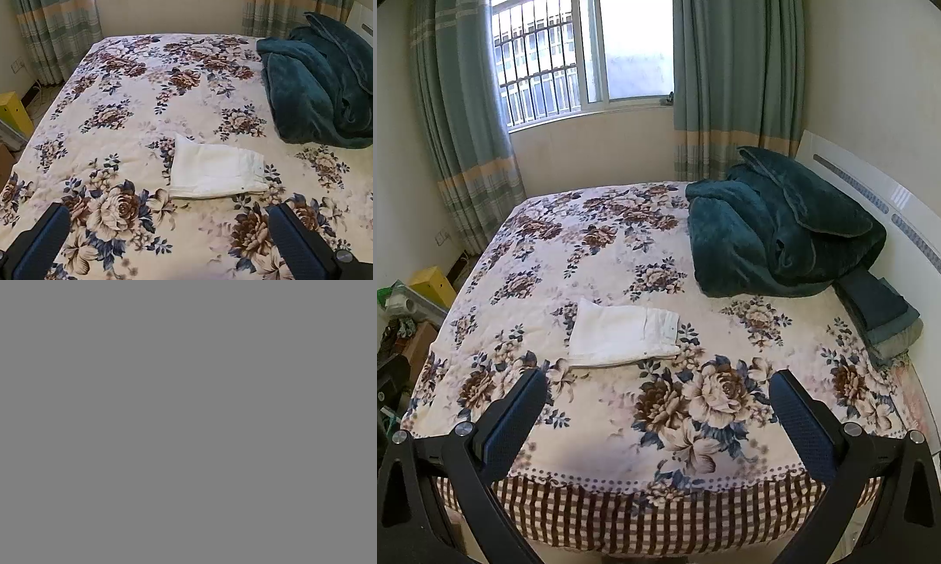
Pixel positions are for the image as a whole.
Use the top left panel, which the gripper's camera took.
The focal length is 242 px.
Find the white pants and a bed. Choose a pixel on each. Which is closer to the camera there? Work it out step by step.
White pants: pixel (214, 169), depth: about 77.9 cm
Bed: pixel (126, 87), depth: about 118.8 cm
Depths: 77.9 < 118.8
Closer to the camera: white pants
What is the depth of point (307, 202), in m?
0.69
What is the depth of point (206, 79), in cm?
119.2
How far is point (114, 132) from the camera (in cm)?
96.5
